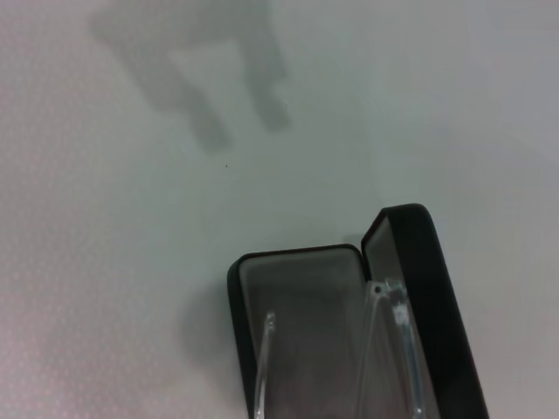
In the real scene, the spot at pixel (541,61) and the spot at pixel (133,380) are separated by 34.7 centimetres, point to point.
Of the two, the spot at pixel (224,140) and the spot at pixel (541,61), the farther is the spot at pixel (541,61).
From the viewpoint of this photo, the spot at pixel (63,333) is 20.5 centimetres away.
Of the spot at pixel (410,140) and the spot at pixel (16,399), nearest the camera position is the spot at pixel (16,399).
The direct distance between the spot at pixel (224,140) and the spot at pixel (332,316) works out to 9.8 centimetres.
The spot at pixel (16,399) lies at a distance from the spot at pixel (410,140) of about 23.1 centimetres.
